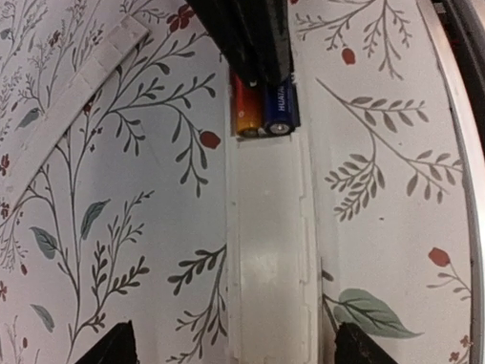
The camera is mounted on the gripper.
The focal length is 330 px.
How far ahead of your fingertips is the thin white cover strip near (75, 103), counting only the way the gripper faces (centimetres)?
Approximately 11.8 centimetres.

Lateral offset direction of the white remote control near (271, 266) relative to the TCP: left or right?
For the white remote control near (271, 266), it's right.

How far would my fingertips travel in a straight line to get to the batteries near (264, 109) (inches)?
About 3.0 inches from the batteries near (264, 109).

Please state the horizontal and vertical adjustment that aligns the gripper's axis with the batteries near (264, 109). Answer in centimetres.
It's 0.9 centimetres right and 6.2 centimetres up in the gripper's frame.

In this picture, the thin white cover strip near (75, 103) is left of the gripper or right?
The thin white cover strip near (75, 103)? left.

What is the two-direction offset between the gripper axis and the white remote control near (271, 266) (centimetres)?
Go 1.1 centimetres right and 2.2 centimetres up.

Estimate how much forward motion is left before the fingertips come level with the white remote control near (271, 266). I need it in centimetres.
Around 1.2 centimetres forward.

